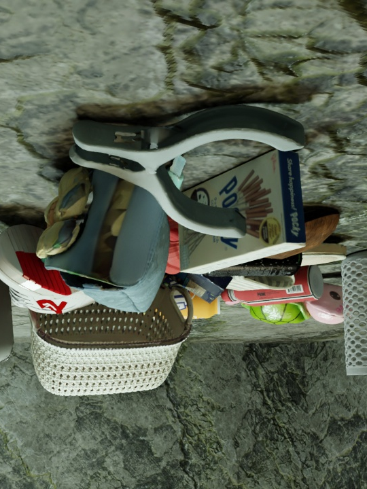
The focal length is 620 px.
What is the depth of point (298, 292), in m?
1.039
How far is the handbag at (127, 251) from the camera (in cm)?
57.7
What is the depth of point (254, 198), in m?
0.554
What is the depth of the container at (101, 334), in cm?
95.9
